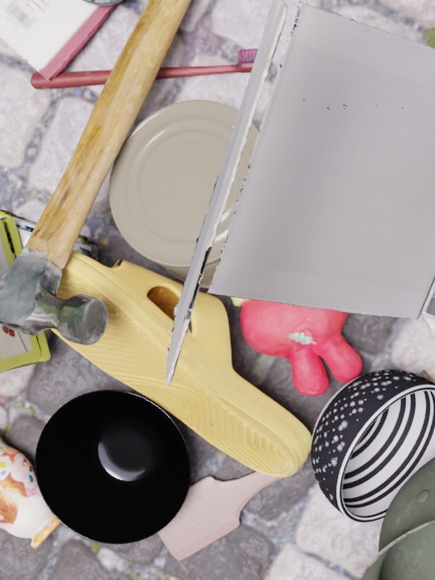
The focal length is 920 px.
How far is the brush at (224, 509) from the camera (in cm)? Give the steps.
Edge pixels: (257, 472), (179, 561)
Physical size across the line of sight: about 9.8 cm
Size in pixels = sqrt((257 - 179)^2 + (561 - 472)^2) = 118 px
Distance = focal length * physical size / size in pixels = 920 * 9.8 / 118 = 76.4 cm
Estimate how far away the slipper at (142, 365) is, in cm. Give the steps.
Edge pixels: (63, 270), (310, 438)
Physical size across the line of sight: about 22.9 cm
Size in pixels = sqrt((310 - 63)^2 + (438 - 270)^2) = 299 px
Distance = focal length * physical size / size in pixels = 920 * 22.9 / 299 = 70.5 cm
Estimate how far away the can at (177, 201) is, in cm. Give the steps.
Edge pixels: (226, 104), (169, 273)
Physical size across the line of sight: about 13.3 cm
Size in pixels = sqrt((226 - 169)^2 + (273 - 104)^2) = 178 px
Distance = focal length * physical size / size in pixels = 920 * 13.3 / 178 = 68.7 cm
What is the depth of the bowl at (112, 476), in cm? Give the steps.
Edge pixels: (35, 467), (191, 467)
Physical size across the line of sight: about 12.6 cm
Size in pixels = 191 - 35 = 156 px
Distance = focal length * physical size / size in pixels = 920 * 12.6 / 156 = 74.3 cm
